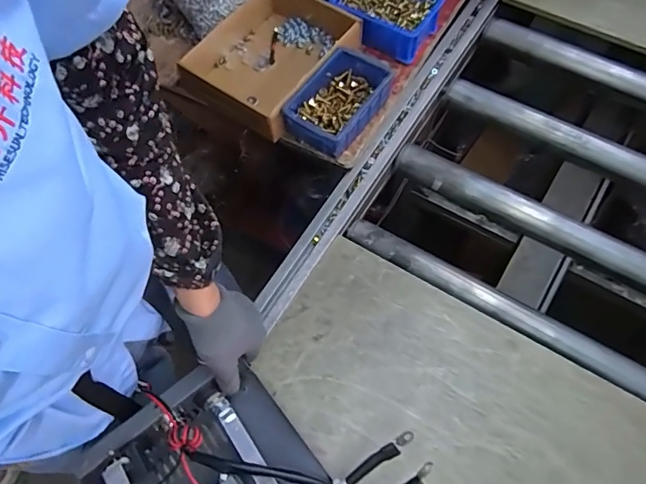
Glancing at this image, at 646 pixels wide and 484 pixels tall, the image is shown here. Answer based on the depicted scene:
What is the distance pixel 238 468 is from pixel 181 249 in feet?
0.760

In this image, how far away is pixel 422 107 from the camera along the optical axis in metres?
0.752

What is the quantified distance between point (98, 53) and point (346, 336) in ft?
1.297

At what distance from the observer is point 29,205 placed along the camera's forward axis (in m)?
0.202

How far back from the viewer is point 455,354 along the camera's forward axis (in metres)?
0.564

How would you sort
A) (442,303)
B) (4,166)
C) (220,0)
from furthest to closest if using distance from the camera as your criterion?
1. (220,0)
2. (442,303)
3. (4,166)

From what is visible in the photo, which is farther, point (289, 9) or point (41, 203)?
point (289, 9)

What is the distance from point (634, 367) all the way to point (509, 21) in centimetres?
58.4

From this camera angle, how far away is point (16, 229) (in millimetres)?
200

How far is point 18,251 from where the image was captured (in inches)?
7.99

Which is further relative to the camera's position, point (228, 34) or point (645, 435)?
point (228, 34)

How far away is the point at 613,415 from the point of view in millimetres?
527

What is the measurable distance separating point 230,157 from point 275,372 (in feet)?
2.473

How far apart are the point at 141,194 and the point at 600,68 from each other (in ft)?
2.439

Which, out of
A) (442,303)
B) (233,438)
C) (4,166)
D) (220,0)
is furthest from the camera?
(220,0)

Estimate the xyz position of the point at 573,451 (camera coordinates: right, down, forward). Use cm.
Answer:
(27.6, 23.2, 51.3)

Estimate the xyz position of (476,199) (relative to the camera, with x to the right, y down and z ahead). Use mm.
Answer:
(220, -61, 691)

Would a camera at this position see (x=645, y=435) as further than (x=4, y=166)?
Yes

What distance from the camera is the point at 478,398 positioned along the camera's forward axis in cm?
54.0

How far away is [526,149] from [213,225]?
0.992 metres

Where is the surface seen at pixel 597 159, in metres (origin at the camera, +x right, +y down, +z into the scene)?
(0.405, -0.121, 0.716)

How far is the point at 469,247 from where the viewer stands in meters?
1.108

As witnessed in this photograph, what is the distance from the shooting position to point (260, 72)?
73.7 centimetres
